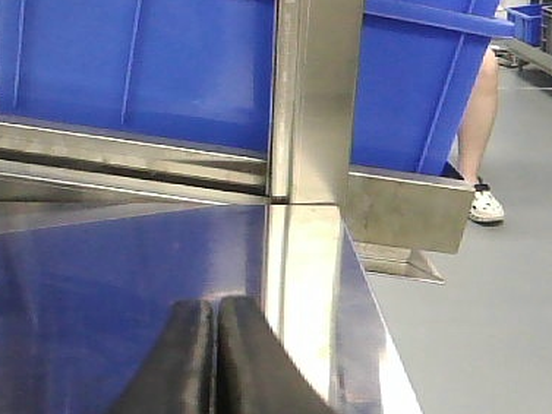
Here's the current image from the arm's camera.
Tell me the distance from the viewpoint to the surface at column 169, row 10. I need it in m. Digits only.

0.646

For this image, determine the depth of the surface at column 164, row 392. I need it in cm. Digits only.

8.6

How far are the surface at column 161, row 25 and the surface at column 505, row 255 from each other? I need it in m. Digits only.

2.044

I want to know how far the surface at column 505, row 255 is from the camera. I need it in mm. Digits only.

2478

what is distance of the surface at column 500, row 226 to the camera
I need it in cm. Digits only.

266.2

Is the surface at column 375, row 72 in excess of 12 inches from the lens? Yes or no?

Yes

